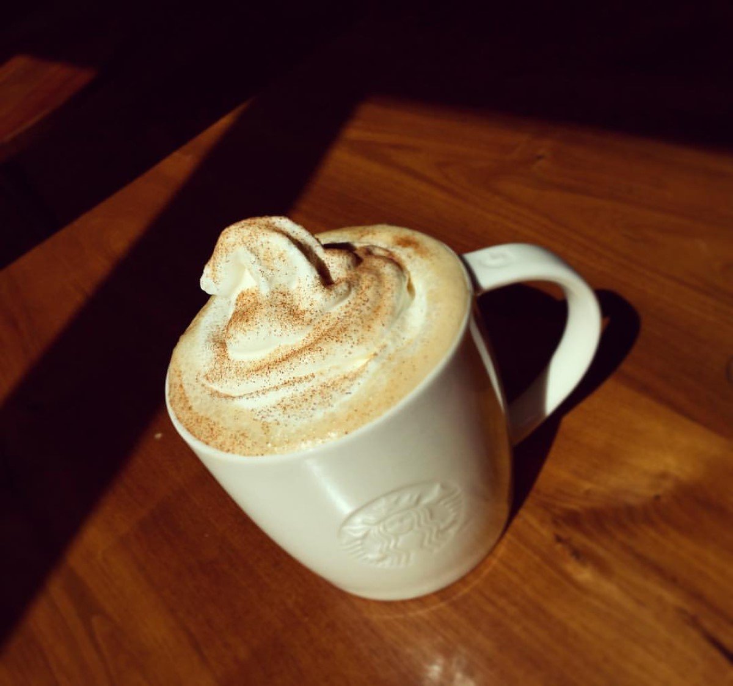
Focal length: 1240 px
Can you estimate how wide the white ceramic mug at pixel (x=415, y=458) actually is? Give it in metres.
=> 0.101 metres
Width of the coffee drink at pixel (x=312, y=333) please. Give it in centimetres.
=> 8.8 centimetres
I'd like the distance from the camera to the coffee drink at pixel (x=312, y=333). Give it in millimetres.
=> 339 millimetres
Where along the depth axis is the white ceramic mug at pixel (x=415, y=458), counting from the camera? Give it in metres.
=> 0.330 metres
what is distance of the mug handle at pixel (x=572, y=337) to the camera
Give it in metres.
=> 0.378 metres
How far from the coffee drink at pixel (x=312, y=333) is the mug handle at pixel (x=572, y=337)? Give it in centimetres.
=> 8.7 centimetres
